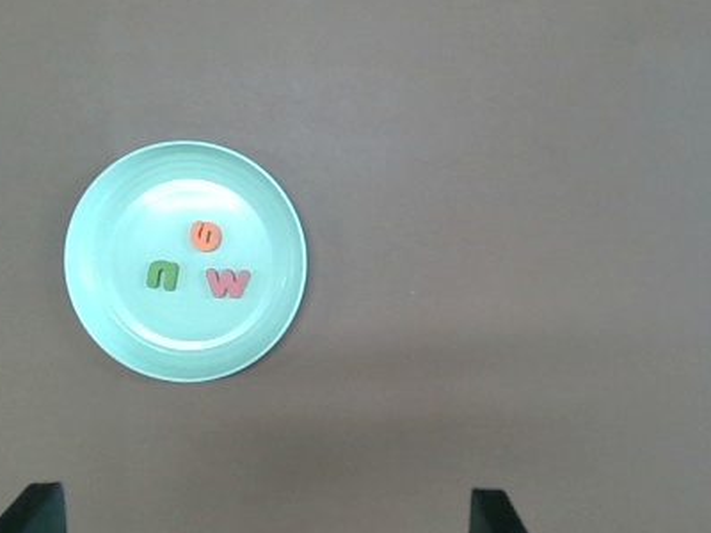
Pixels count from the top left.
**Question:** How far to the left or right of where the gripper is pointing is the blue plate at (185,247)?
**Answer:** left: 9.8 centimeters

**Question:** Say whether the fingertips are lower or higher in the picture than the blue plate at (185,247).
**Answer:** lower

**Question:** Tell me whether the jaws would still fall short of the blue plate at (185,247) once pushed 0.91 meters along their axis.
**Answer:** no

